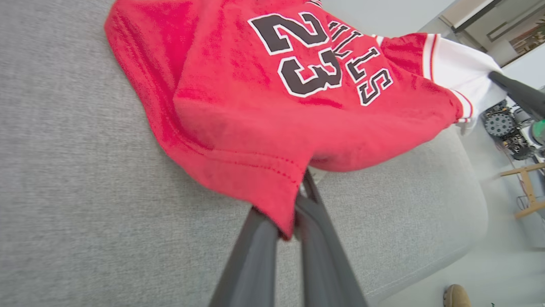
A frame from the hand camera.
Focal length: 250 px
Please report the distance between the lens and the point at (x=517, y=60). Approx. 275.8 cm
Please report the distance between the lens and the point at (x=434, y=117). Approx. 23.9 cm
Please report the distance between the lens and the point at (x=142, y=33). Approx. 17.5 cm
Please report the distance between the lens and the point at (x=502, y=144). Approx. 215.6 cm
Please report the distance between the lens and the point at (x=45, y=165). Approx. 13.6 cm
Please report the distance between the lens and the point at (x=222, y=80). Approx. 19.9 cm
